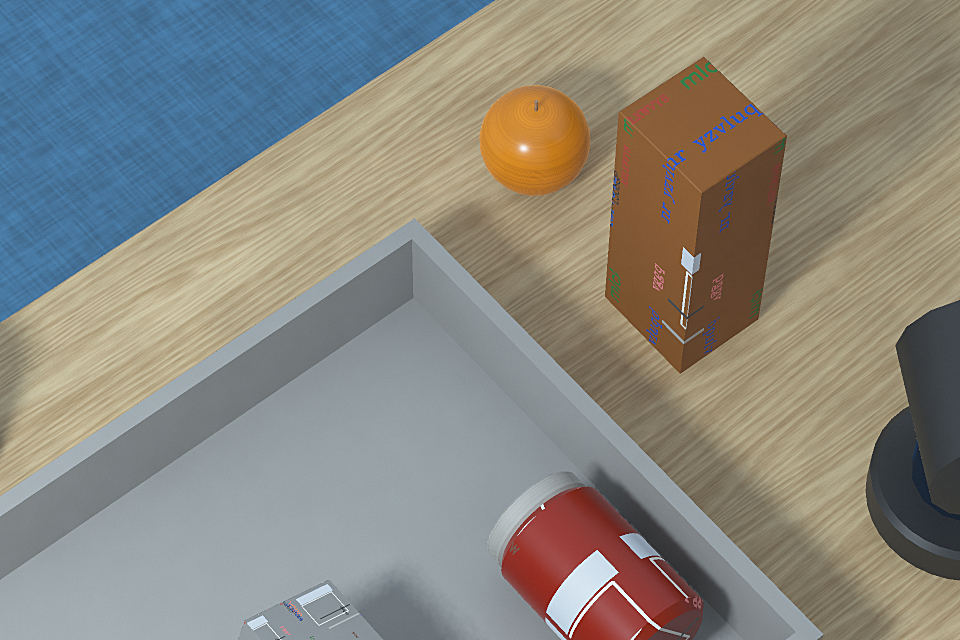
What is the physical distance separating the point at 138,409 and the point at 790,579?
0.435 meters

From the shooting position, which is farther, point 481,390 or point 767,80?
point 767,80

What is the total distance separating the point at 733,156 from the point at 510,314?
0.835ft

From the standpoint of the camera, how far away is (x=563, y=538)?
1865 millimetres

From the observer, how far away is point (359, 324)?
2.029 m

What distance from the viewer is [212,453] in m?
1.989

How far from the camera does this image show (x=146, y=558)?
1.947 m

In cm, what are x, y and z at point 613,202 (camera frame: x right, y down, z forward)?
(8.7, -7.7, 196.2)

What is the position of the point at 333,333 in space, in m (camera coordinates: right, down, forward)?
(-0.098, 0.009, 2.013)

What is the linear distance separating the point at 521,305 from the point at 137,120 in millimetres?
1153

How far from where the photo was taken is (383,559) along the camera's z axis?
6.388ft

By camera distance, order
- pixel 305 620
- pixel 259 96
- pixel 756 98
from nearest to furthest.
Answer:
pixel 305 620
pixel 756 98
pixel 259 96

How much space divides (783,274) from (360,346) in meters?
0.297

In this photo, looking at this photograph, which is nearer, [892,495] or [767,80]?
[892,495]

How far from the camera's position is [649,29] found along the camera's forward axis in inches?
86.06

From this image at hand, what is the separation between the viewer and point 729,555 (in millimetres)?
1869

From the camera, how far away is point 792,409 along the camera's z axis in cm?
201.3
